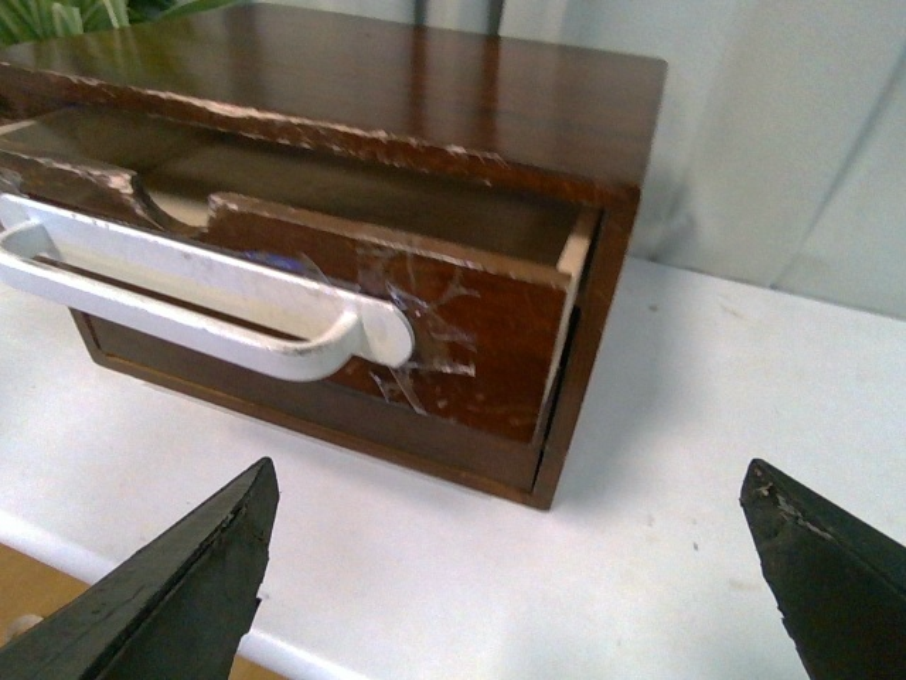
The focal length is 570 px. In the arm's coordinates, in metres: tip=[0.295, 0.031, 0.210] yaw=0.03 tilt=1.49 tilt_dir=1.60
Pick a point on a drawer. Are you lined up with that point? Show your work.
Drawer: at (482, 319)
Going straight down, the gripper lands: below the image
Error right in the image ≈ 0.003 m
Error up in the image ≈ 0.103 m
Image right, in the arm's axes = (cos(yaw), sin(yaw)) = (cos(0.03), sin(0.03)) = (1.000, 0.030)
Image up, in the arm's axes = (-sin(yaw), cos(yaw)) = (-0.030, 1.000)
Move = error right · image right + error up · image up = 0.003 · (1.000, 0.030) + 0.103 · (-0.030, 1.000) = (0.000, 0.103) m
Goal = tip + move = (0.295, 0.031) + (0.000, 0.103) = (0.295, 0.134) m
Length of the move = √(0.000² + 0.103²) = 0.103 m
Lined up (within 0.02 m)? 0.103 ≥ 0.02, so no
